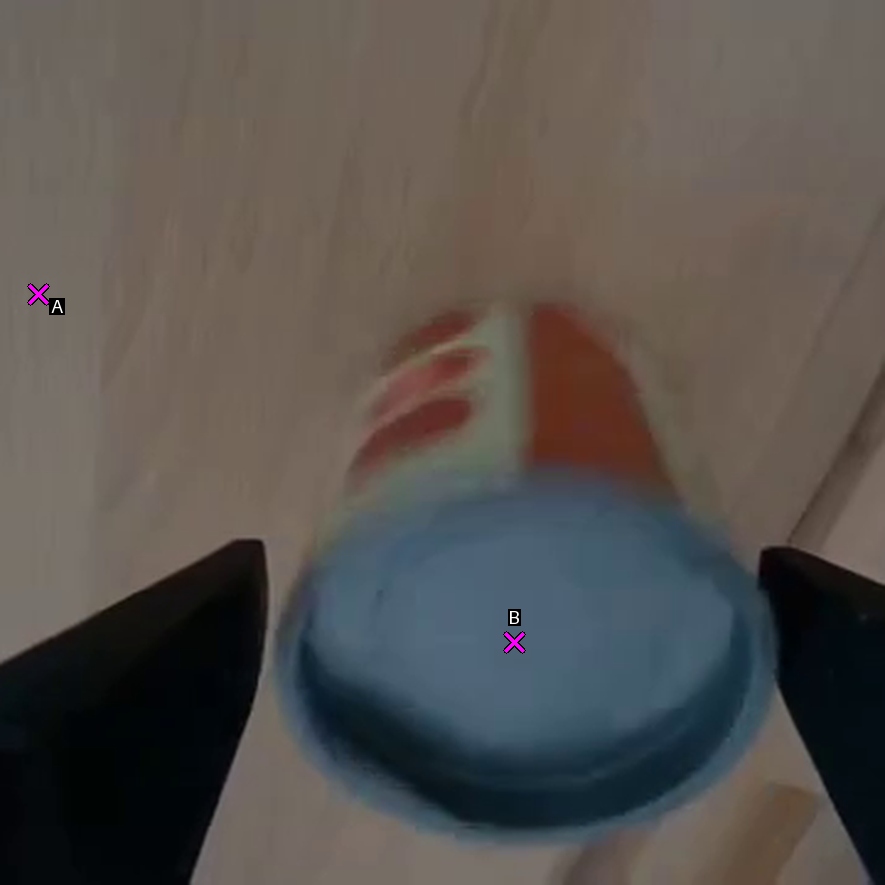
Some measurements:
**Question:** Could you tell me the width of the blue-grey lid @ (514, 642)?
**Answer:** 6.4 centimeters

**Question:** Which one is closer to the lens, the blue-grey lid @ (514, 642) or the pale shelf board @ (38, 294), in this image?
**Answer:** the blue-grey lid

